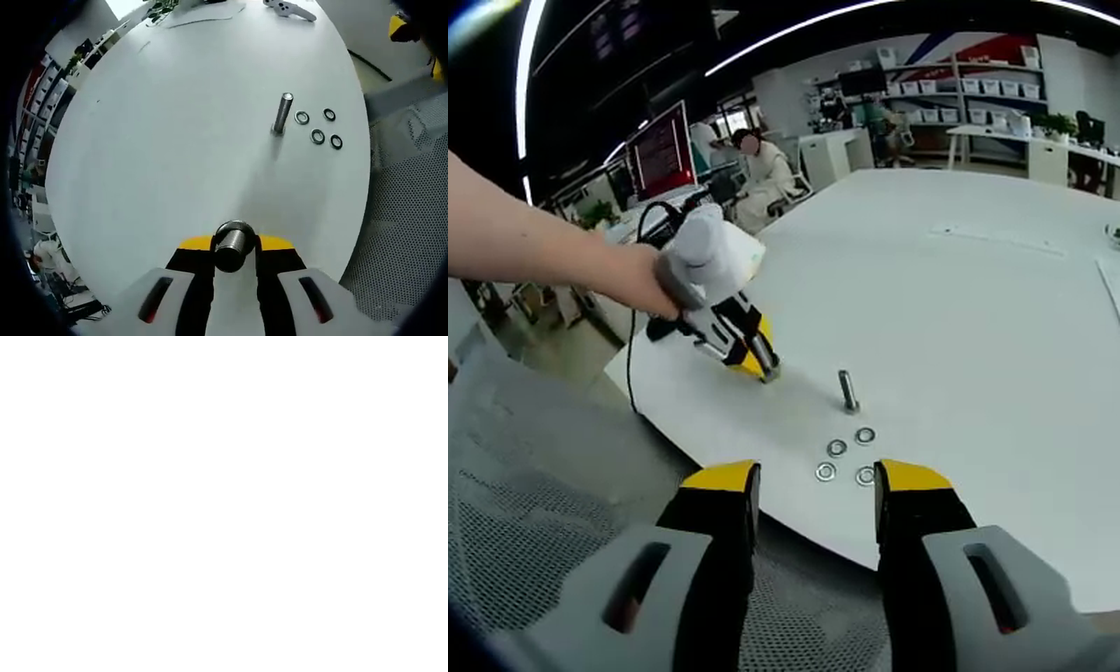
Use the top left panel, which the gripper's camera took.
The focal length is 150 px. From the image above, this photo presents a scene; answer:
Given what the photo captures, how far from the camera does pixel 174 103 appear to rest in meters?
0.185

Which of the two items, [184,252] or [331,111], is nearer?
[184,252]

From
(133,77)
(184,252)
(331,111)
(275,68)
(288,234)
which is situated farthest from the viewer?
(133,77)

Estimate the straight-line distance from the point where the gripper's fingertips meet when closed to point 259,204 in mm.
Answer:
38

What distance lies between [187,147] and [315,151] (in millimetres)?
147

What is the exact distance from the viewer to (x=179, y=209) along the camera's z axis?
15.1 cm

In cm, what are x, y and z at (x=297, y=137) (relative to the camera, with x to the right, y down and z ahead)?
(7.2, -3.7, 15.3)

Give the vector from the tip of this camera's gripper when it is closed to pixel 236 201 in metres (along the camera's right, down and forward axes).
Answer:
(0.006, -0.019, 0.022)

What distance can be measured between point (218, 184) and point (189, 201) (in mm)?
37

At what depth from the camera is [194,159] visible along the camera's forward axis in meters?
0.162

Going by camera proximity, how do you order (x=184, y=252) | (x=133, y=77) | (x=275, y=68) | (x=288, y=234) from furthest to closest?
1. (x=133, y=77)
2. (x=275, y=68)
3. (x=288, y=234)
4. (x=184, y=252)

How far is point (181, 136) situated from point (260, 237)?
0.466ft

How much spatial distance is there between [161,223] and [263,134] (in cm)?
15.5

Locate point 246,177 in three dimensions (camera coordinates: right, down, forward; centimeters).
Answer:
(1.3, 0.8, 15.0)

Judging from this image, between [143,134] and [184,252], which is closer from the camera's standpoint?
[184,252]

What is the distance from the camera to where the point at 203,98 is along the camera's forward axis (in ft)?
0.591

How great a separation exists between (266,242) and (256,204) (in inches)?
2.21

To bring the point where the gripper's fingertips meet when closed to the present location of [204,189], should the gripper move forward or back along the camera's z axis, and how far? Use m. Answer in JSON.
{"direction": "forward", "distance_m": 0.029}

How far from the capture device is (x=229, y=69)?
0.619 ft

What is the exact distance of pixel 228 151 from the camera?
159 mm

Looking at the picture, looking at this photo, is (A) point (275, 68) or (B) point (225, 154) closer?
(B) point (225, 154)

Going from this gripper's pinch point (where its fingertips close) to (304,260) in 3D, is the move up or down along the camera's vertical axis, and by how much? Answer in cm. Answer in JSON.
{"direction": "down", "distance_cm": 4.6}

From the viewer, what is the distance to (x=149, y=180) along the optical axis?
0.536 ft

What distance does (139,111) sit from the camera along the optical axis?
0.194 m

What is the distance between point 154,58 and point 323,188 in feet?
1.360

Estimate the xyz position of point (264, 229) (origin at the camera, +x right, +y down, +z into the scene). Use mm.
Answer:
(30, 59, 137)

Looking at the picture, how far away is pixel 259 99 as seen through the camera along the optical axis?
0.169m
